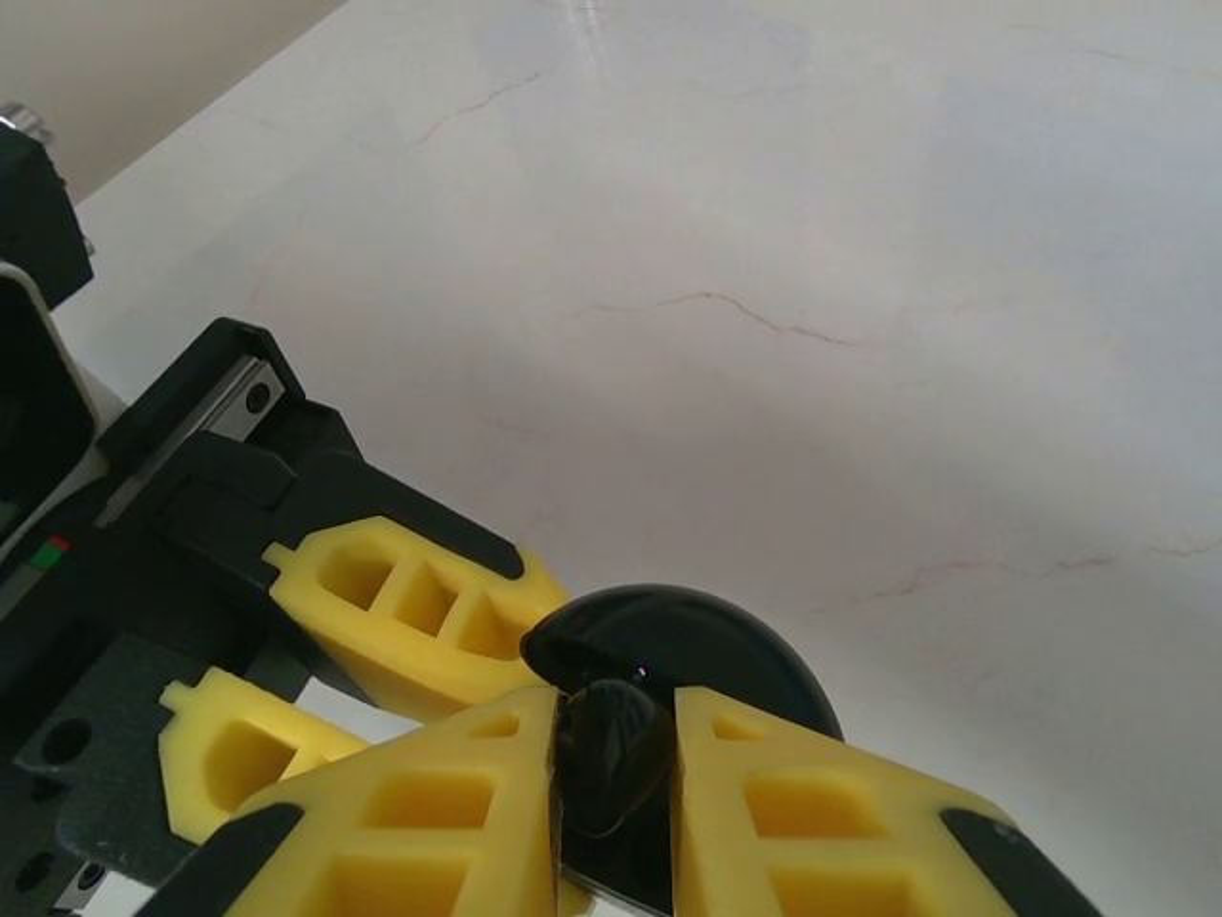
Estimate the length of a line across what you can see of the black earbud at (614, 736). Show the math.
True size ≈ 1.8 cm
Edges: (614, 679), (614, 831)
Size in pixels = 831 − 679 = 152 px
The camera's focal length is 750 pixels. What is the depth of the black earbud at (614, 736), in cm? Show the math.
Depth = focal length × true size ÷ size in pixels = 750 × 1.8 ÷ 152 = 8.9 cm
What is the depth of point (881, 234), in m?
0.338
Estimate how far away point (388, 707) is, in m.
0.136
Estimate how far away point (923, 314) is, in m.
0.314
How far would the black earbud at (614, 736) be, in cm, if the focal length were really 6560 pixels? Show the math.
Depth = focal length × true size ÷ size in pixels = 6560 × 1.8 ÷ 152 = 77.7 cm
